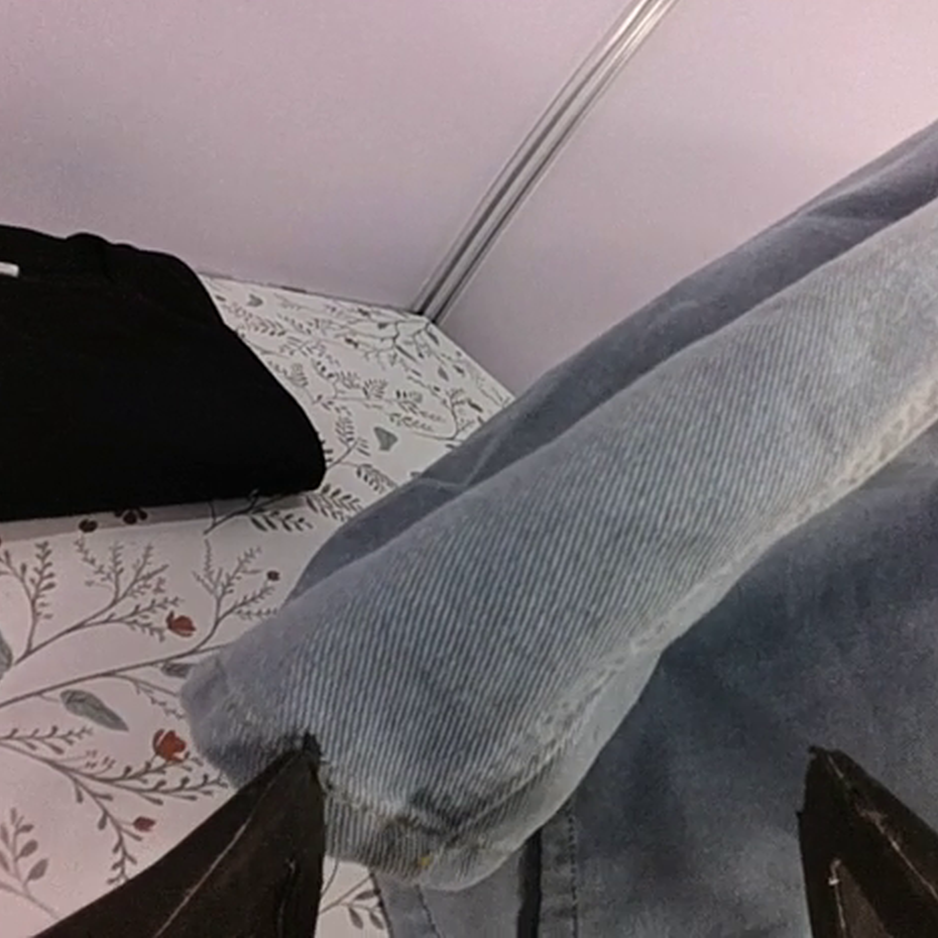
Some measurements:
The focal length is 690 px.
Q: quick one: in the image, would the black cloth @ (x=89, y=384) go down or up to get to the denim @ (x=555, y=630)?
A: down
Q: Which way should the gripper move sideways to get away from the black cloth @ (x=89, y=384), left or right?
A: right
Q: Toward which side of the frame must the black cloth @ (x=89, y=384) be moved to get to the denim @ (x=555, y=630)? Say left or right.
A: right
Q: Would getting the denim @ (x=555, y=630) to the black cloth @ (x=89, y=384) involve moving it closer to the camera or farther from the camera?
A: farther
